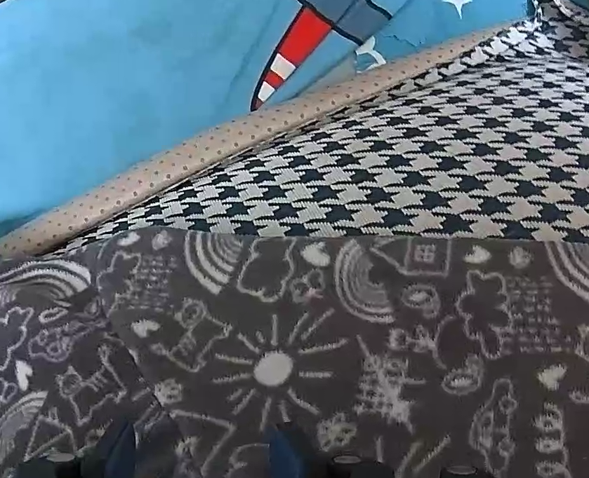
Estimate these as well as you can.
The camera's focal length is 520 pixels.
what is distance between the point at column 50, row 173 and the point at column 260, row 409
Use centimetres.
25.7 centimetres
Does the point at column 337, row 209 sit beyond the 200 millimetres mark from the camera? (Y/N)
Y
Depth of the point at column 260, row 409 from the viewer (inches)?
7.6 inches
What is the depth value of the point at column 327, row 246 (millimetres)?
247 millimetres
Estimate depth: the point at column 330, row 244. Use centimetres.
24.7 centimetres
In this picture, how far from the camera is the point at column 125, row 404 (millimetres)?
203 millimetres
